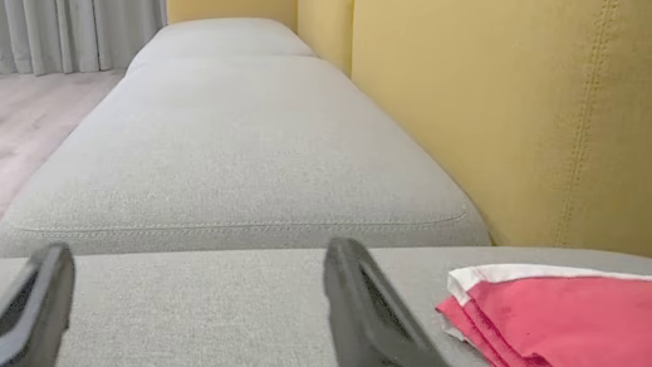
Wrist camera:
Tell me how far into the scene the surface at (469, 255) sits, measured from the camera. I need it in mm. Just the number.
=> 519
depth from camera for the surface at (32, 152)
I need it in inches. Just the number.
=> 78.8
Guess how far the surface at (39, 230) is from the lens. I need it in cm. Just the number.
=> 62.0
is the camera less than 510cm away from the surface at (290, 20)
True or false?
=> true
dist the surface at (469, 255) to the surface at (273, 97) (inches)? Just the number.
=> 24.9
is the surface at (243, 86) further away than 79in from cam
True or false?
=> false
